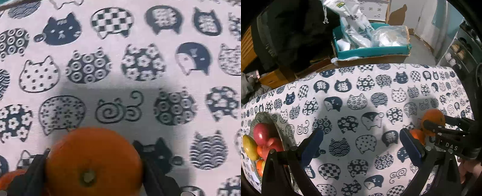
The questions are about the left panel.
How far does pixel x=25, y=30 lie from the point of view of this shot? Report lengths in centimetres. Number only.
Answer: 16.5
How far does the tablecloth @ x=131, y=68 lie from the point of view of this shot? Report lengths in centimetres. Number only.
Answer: 16.6
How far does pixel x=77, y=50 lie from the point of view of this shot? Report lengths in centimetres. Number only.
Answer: 16.8
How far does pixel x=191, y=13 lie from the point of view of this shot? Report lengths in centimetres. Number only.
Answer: 17.3
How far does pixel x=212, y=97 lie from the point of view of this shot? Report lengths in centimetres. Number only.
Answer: 16.3
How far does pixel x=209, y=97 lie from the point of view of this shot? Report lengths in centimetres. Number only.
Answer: 16.3
